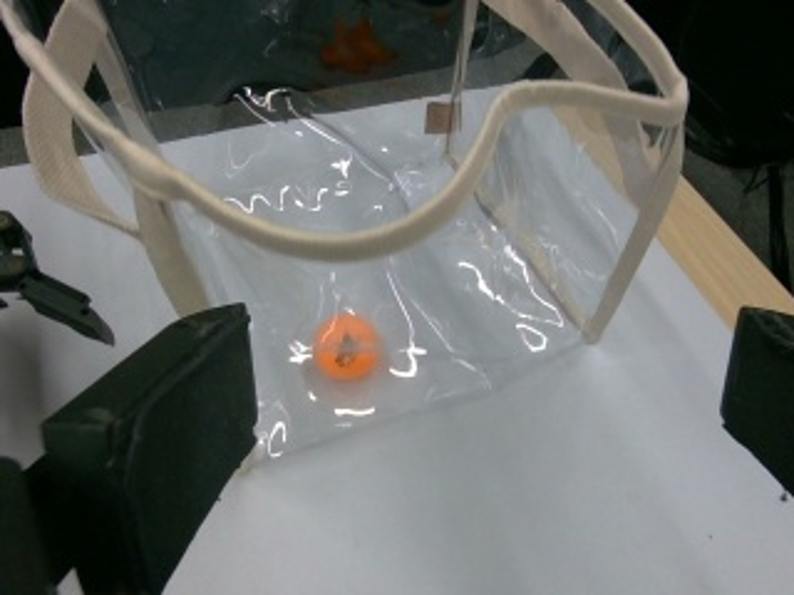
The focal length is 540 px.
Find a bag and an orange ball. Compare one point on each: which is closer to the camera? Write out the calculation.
Bag: at (398, 189), depth ≈ 42.3 cm
Orange ball: at (346, 345), depth ≈ 31.4 cm
Compare the depths: 31.4 < 42.3
Closer: orange ball
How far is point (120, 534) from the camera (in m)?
0.059
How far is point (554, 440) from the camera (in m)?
0.331
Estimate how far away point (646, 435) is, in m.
0.340
